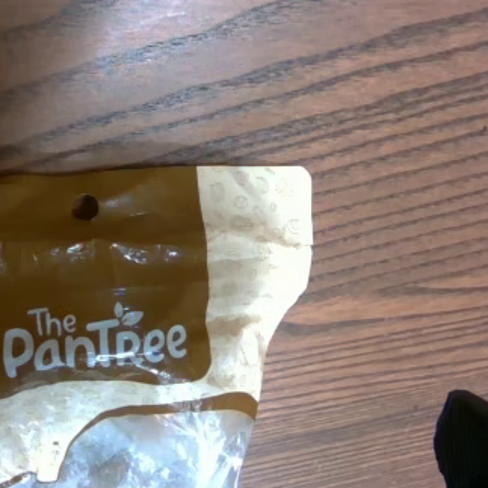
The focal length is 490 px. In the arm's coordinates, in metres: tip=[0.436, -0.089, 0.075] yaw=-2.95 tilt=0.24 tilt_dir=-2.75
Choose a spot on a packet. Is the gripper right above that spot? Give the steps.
Packet: pixel (80, 296)
Where the gripper would land: (147, 283)
Error right in the picture: about -0.020 m
Error up in the picture: about -0.001 m
Picture right, in the arm's axes = (cos(yaw), sin(yaw)) = (cos(-2.95), sin(-2.95)) = (-0.982, -0.190)
Picture up, in the arm's axes = (-sin(yaw), cos(yaw)) = (0.190, -0.982)
Move = error right * picture right + error up * picture up = -0.020 * (-0.982, -0.190) + (-0.001) * (0.190, -0.982) = (0.019, 0.005) m
Goal = tip + move = (0.436, -0.089) + (0.019, 0.005) = (0.455, -0.084) m
Length of the move = sqrt(0.019^2 + 0.005^2) = 0.01965 m
Lined up (within 0.02 m)? 0.01965 < 0.02, so yes
